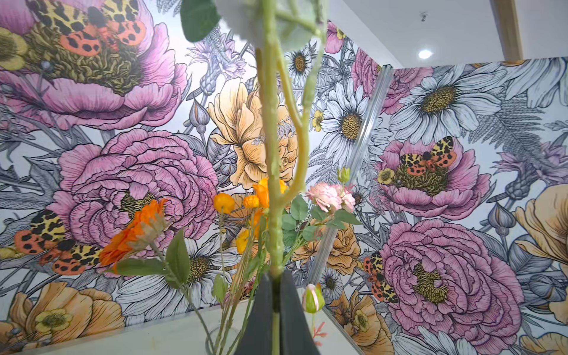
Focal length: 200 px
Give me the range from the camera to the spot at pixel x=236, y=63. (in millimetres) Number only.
517
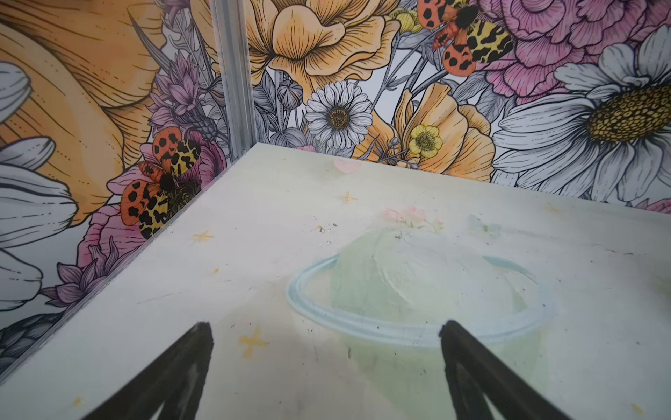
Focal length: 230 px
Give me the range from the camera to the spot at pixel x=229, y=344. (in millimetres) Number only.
189
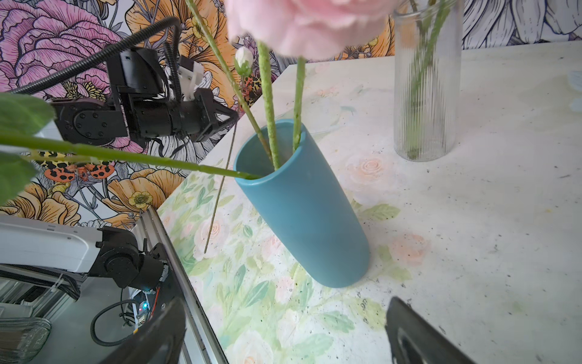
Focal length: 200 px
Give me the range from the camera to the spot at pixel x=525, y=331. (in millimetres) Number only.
195
